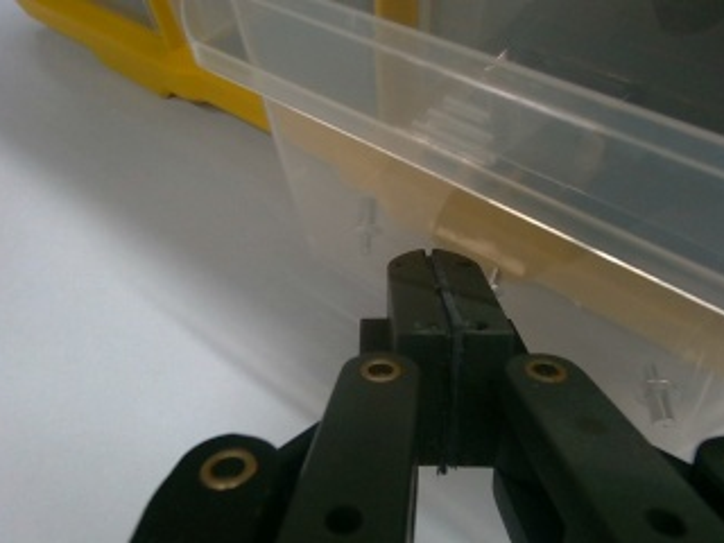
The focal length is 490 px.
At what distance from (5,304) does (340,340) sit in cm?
12.4

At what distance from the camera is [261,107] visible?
0.673 feet

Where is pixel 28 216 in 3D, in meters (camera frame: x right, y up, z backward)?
(-0.137, 0.023, -0.207)

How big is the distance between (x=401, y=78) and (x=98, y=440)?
137mm

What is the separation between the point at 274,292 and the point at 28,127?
16.4 centimetres

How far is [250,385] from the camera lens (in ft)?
0.510

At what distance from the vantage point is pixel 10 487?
0.144m

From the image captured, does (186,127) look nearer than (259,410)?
No

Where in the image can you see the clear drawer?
(584, 145)

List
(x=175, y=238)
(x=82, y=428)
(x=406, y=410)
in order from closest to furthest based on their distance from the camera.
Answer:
(x=406, y=410) < (x=82, y=428) < (x=175, y=238)

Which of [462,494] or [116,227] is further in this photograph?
[116,227]

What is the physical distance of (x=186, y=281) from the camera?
0.181 metres

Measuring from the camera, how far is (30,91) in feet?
0.850

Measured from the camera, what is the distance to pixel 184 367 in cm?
16.1

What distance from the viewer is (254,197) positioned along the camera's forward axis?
20.2cm

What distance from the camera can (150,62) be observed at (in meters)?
0.227

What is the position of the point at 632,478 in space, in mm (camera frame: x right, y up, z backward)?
(29, -22, -51)

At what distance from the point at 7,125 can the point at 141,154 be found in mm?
78
